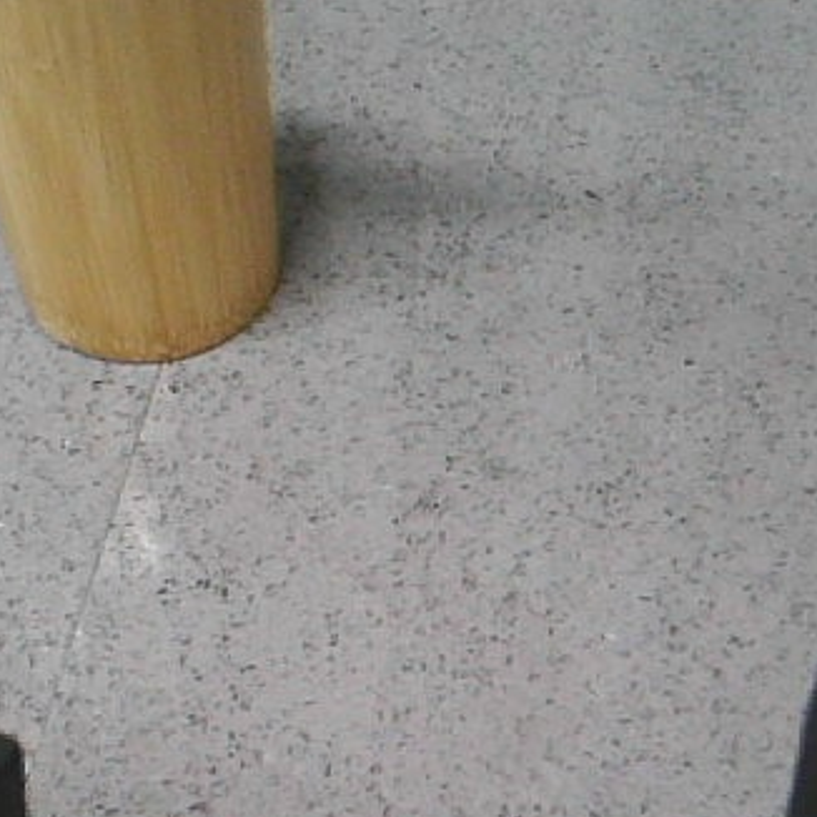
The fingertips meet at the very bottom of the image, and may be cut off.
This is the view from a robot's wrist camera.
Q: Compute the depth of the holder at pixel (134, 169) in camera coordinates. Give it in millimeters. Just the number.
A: 305
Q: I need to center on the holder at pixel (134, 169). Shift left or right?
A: left
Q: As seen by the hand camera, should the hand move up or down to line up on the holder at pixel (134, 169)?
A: up
